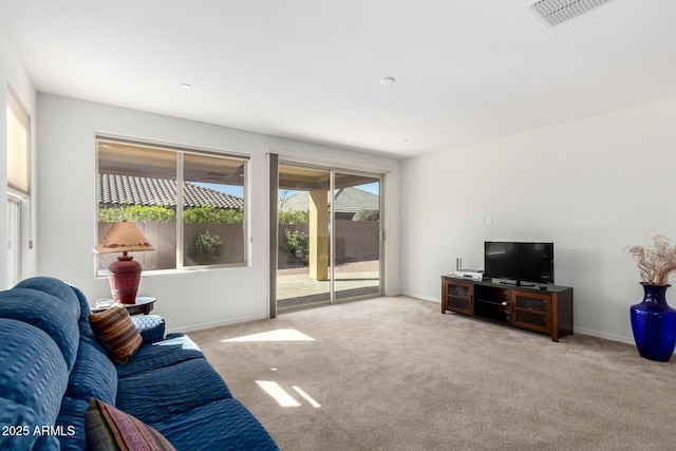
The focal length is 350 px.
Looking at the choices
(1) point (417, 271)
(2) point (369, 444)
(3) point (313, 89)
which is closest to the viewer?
(2) point (369, 444)

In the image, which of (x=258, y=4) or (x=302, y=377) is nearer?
(x=258, y=4)

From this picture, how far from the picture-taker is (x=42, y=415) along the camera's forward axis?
0.82m

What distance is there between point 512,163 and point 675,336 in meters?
2.60

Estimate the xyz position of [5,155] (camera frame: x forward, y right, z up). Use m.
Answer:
(2.29, -2.18, 0.46)

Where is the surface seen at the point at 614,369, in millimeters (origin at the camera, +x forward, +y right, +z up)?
(3125, 2474, -1287)

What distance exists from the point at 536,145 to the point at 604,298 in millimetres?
2045

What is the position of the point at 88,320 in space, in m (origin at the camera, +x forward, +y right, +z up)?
(2.12, -1.51, -0.58)

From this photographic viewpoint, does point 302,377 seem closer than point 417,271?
Yes

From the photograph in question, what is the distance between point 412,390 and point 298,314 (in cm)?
266

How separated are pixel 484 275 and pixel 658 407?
2459mm

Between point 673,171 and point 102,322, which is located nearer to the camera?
point 102,322

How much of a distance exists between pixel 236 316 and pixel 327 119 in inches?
110

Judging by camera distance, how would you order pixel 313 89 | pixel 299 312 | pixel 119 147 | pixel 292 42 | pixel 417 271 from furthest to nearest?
pixel 417 271 > pixel 299 312 > pixel 119 147 > pixel 313 89 > pixel 292 42

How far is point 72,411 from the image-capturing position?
1.18 metres

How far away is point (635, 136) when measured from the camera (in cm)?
381

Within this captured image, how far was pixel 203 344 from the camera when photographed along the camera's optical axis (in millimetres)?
3742

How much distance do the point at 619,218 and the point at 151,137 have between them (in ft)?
17.8

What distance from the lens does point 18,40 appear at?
249cm

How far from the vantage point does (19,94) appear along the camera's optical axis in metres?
2.76

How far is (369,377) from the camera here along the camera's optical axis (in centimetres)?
295

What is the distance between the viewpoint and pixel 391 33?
2410 millimetres

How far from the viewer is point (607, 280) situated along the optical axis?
400cm
